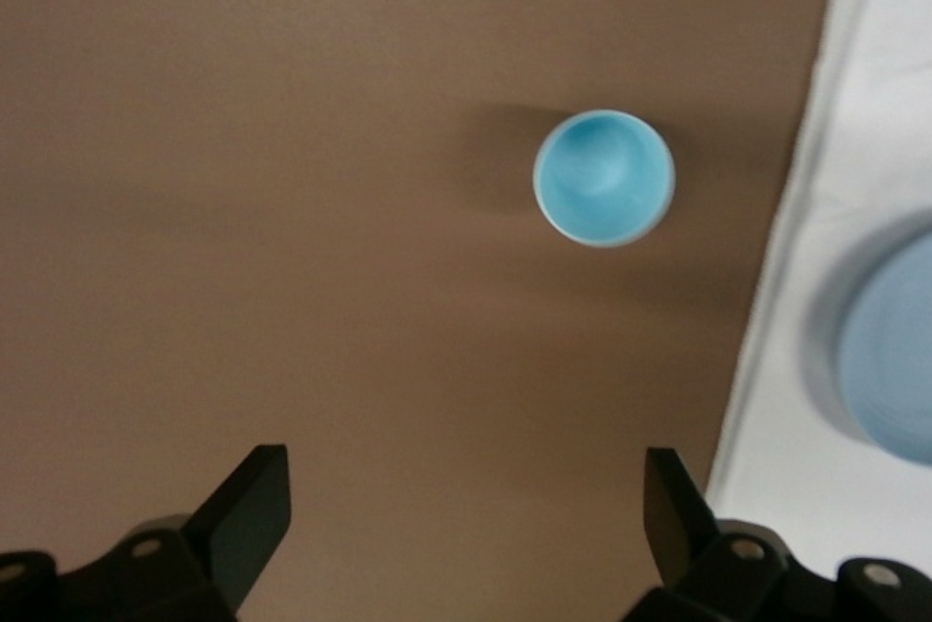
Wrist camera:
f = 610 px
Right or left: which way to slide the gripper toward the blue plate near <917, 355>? right
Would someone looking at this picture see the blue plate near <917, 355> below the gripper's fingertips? no
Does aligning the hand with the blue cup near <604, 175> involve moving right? yes
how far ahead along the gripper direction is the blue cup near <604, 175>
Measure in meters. ~0.254 meters
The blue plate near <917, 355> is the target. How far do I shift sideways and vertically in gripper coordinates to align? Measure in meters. 0.314 meters to the right, 0.037 meters down
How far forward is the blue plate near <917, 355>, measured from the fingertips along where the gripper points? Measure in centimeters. ~27.6 centimeters
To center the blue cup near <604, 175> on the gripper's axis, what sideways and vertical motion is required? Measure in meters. 0.078 meters to the right, 0.093 meters up
